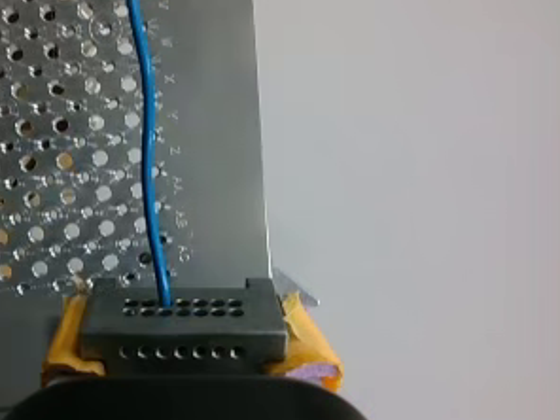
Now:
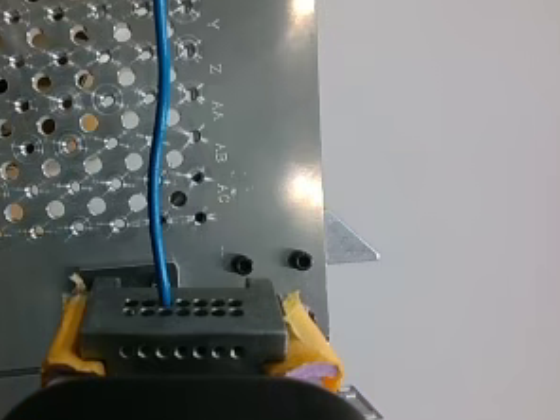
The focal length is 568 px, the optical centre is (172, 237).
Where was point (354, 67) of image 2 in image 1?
[293, 145]
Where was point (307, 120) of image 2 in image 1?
[253, 192]
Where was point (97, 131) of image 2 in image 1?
[75, 203]
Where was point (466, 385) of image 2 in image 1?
[399, 413]
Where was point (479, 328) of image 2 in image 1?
[408, 363]
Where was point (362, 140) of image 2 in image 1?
[301, 206]
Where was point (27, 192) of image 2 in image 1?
[15, 254]
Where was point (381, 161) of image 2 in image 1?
[318, 223]
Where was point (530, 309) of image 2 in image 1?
[452, 347]
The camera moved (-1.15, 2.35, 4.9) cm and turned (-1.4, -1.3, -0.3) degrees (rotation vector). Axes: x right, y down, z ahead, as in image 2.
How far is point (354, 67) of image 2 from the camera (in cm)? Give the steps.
In image 1: (293, 145)
Lens distortion: small
Corrected for the turn = (293, 145) rotated by (1.4, 1.3, 0.3) degrees = (308, 131)
Disparity in y = 131 - 67 = 64 px
Pixels from centre = 131 - 237 = -106 px
Depth = (focal length * move down - pixels from centre * move ahead) / disparity = (568 * 2.35 - (-106) * 4.9) / 64 = (1334.8 - (-519.4)) / 64 = 1854.2 / 64 = 29.0 cm
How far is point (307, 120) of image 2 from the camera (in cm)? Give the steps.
In image 1: (253, 192)
Lens distortion: small
Corrected for the turn = (253, 192) rotated by (1.4, 1.3, 0.3) degrees = (267, 178)
Disparity in y = 178 - 120 = 58 px
Pixels from centre = 178 - 237 = -59 px
Depth = (focal length * move down - pixels from centre * move ahead) / disparity = (568 * 2.35 - (-59) * 4.9) / 58 = (1334.8 - (-289.1)) / 58 = 1623.9 / 58 = 28.0 cm
